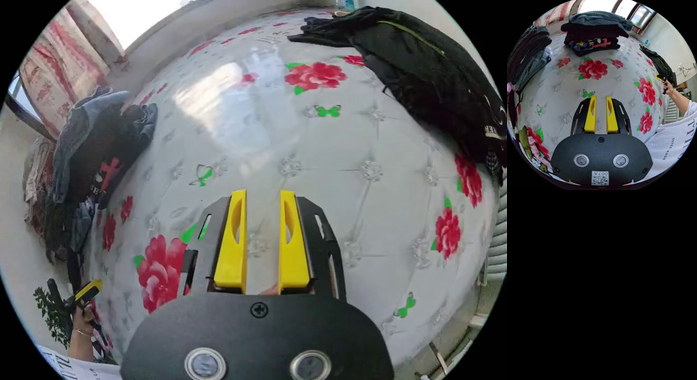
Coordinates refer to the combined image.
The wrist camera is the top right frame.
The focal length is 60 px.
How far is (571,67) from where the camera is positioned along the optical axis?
0.225 m

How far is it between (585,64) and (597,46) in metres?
0.140

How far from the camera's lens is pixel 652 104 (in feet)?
0.892

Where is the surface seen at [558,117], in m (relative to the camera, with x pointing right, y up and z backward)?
(-0.166, -0.080, -0.158)

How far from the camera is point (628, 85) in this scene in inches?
10.43

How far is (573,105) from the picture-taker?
0.610 ft

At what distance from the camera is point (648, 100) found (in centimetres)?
27.4

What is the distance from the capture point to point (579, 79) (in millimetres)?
218

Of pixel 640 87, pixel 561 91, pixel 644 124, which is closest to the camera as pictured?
pixel 561 91

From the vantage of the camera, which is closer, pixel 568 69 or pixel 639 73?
pixel 568 69

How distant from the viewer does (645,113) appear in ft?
0.799

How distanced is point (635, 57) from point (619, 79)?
0.387 metres

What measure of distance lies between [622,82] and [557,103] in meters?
0.301

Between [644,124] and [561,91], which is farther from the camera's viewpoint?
[644,124]

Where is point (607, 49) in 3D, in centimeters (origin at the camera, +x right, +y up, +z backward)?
(3.7, 34.3, -31.7)

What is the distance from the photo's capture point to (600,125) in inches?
7.38

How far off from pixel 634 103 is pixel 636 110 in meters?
0.039

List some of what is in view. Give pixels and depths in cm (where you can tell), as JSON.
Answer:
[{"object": "white quilted bed cover", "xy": [617, 79], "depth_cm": 26.0}, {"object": "black long pants", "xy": [660, 62]}]
